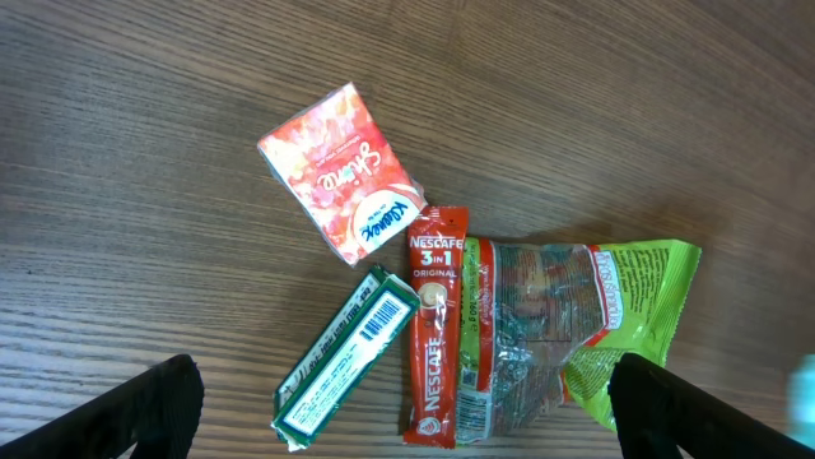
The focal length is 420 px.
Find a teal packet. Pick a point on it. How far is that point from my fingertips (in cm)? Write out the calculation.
Where the fingertips would meet: pixel (405, 377), depth ≈ 9.5 cm
Teal packet: pixel (377, 311), depth ≈ 21.0 cm
Ahead = object depth - fingertip depth = 21.0 - 9.5 = 11.5 cm
Right of the fingertips ≈ -1.5 cm
Down from the fingertips ≈ 0.7 cm
Straight-line distance = √(ahead² + right² + down²) = √(11.5² + (-1.5)² + 0.7²) = 11.6 cm
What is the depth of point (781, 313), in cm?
37.9
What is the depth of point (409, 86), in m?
0.226
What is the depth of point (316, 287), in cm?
23.0
